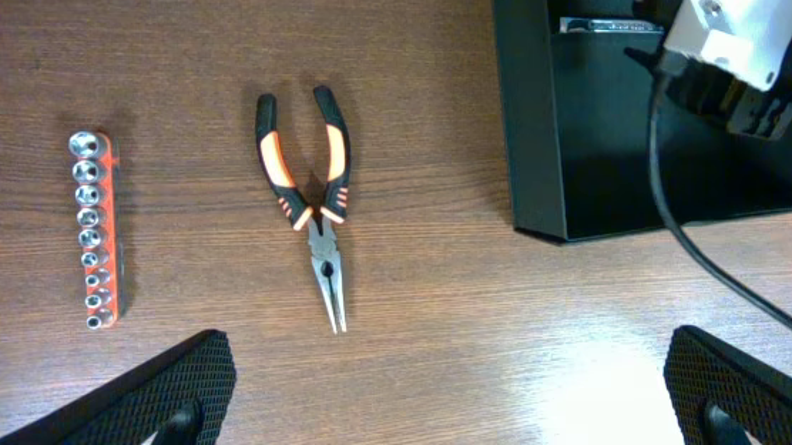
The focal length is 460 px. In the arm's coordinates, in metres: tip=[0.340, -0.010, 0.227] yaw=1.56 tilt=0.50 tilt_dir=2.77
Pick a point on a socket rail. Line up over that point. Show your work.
Socket rail: pixel (94, 228)
Spot straight below the gripper: (387, 238)
Offset right in the picture ≈ -0.177 m
Offset up in the picture ≈ 0.010 m
Picture right, in the arm's axes = (cos(yaw), sin(yaw)) = (cos(1.56), sin(1.56)) = (0.011, 1.000)
Picture up, in the arm's axes = (-sin(yaw), cos(yaw)) = (-1.000, 0.011)
Move = offset right × picture right + offset up × picture up = -0.177 × (0.011, 1.000) + 0.010 × (-1.000, 0.011) = (-0.012, -0.177) m
Goal = tip + move = (0.340, -0.010) + (-0.012, -0.177) = (0.328, -0.187) m
Length of the move = √((-0.012)² + (-0.177)²) = 0.177 m
Lined up before the move (within 0.02 m)? 0.177 ≥ 0.02, so no
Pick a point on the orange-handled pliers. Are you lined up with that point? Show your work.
Orange-handled pliers: pixel (325, 248)
Spot straight below the gripper: (387, 238)
Offset right in the picture ≈ -0.042 m
Offset up in the picture ≈ -0.004 m
Picture right, in the arm's axes = (cos(yaw), sin(yaw)) = (cos(1.56), sin(1.56)) = (0.011, 1.000)
Picture up, in the arm's axes = (-sin(yaw), cos(yaw)) = (-1.000, 0.011)
Move = offset right × picture right + offset up × picture up = -0.042 × (0.011, 1.000) + (-0.004) × (-1.000, 0.011) = (0.004, -0.042) m
Goal = tip + move = (0.340, -0.010) + (0.004, -0.042) = (0.344, -0.052) m
Length of the move = √(0.004² + (-0.042)²) = 0.042 m
Lined up (within 0.02 m)? 0.042 ≥ 0.02, so no
